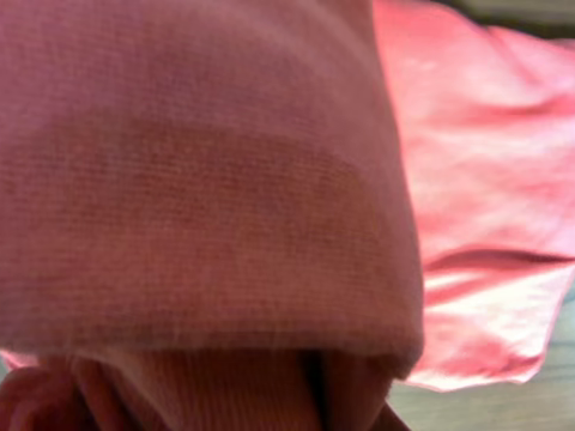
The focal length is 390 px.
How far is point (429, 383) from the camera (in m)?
0.232
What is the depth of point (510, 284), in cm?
21.3
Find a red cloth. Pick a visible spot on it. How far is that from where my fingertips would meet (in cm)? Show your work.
Where the fingertips would meet: at (294, 353), depth ≈ 9.5 cm
Red cloth: at (509, 99), depth ≈ 19.3 cm
Forward = object depth - fingertip depth = 19.3 - 9.5 = 9.8 cm
Right of the fingertips ≈ 10.7 cm
Down from the fingertips ≈ -9.2 cm
Total distance = sqrt(forward^2 + right^2 + down^2) = sqrt(9.8^2 + 10.7^2 + (-9.2)^2) = 17.2 cm
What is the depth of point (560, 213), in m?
0.205
